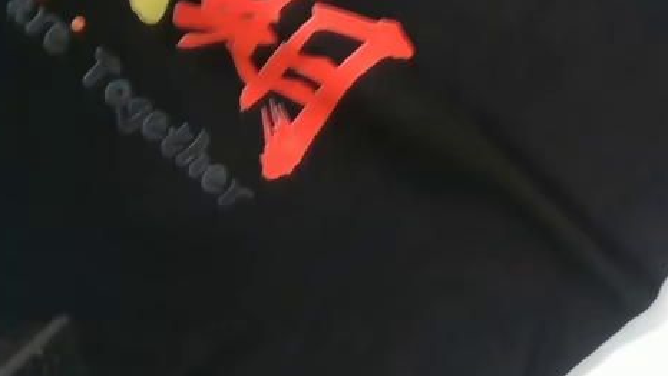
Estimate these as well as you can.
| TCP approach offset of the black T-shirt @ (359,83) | 15.1cm |
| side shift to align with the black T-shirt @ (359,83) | 1.5cm left |
